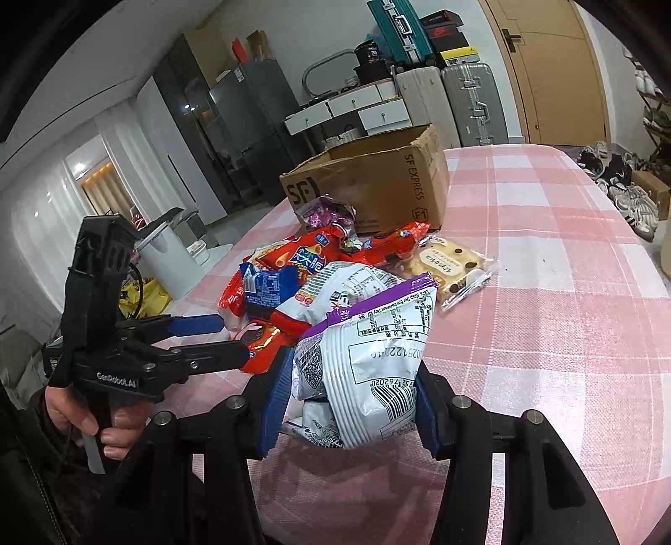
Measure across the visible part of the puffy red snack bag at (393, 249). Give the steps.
Real size ≈ 3.3 cm
Edges: (387, 231), (397, 262)
Apparent size = sqrt((397 - 387)^2 + (262 - 231)^2) = 33 px
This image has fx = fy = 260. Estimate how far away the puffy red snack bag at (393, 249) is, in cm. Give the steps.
Depth = focal length * real size / apparent size = 260 * 3.3 / 33 = 26.0 cm
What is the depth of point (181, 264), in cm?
78.5
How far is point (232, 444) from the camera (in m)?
0.058
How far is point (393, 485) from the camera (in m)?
0.127
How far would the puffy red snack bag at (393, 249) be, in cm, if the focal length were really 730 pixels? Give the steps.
Depth = focal length * real size / apparent size = 730 * 3.3 / 33 = 73.0 cm
